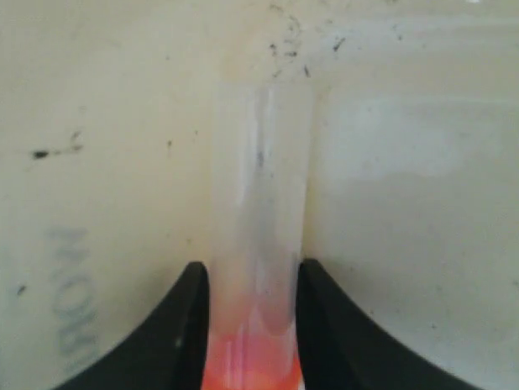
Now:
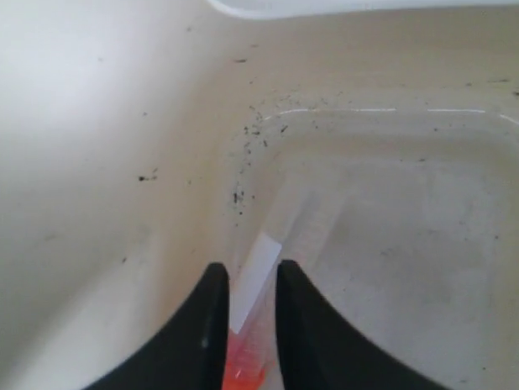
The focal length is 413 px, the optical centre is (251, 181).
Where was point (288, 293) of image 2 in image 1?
on the gripper
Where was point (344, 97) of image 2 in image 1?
out of view
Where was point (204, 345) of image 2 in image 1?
on the gripper
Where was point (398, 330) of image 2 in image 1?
[497, 378]
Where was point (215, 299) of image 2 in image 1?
on the gripper
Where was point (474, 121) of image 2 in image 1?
out of view
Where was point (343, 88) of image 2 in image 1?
out of view
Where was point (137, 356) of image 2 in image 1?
on the gripper
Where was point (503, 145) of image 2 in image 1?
out of view
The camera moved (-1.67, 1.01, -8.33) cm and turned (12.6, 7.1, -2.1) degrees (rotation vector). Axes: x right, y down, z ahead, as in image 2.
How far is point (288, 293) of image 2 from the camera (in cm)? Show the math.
Match in image 1: it moves with the camera, so can't triangulate
Depth by eye ≈ 9.7 cm
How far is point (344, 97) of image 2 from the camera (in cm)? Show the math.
Match in image 1: out of view, so can't triangulate
Depth by eye ≈ 18.6 cm
